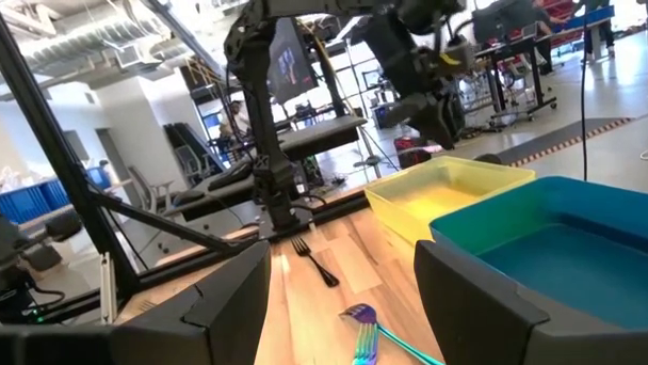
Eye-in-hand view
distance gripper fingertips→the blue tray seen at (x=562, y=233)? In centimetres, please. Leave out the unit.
44.7

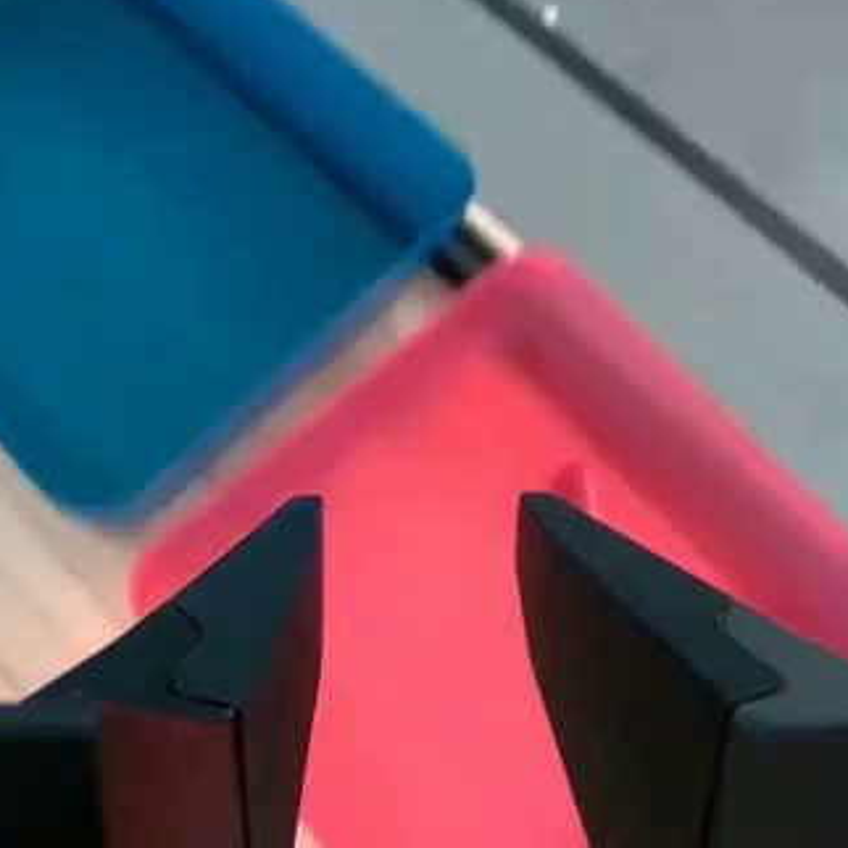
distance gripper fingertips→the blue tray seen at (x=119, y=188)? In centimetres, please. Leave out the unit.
28.5

